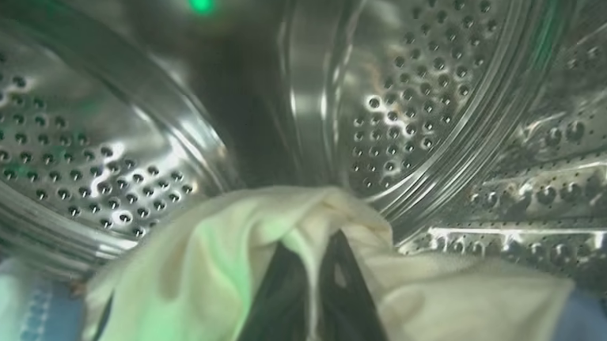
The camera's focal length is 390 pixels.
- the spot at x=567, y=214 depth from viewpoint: 9 in
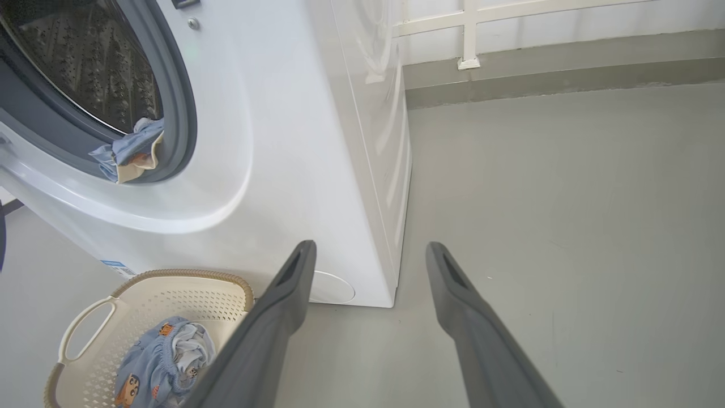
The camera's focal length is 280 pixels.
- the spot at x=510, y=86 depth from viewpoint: 32 in
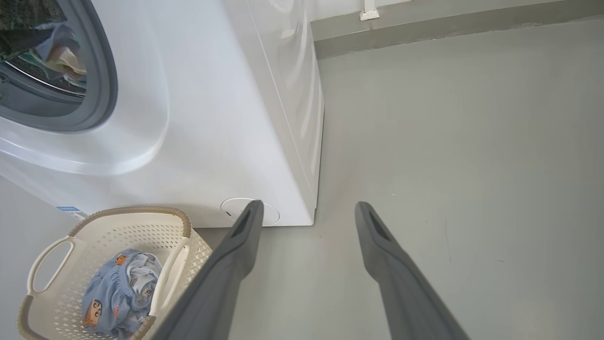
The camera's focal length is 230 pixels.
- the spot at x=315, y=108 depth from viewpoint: 21 in
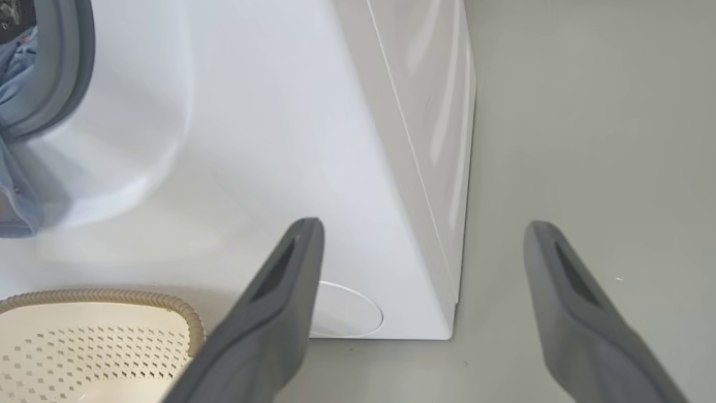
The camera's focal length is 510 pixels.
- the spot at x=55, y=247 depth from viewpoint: 19 in
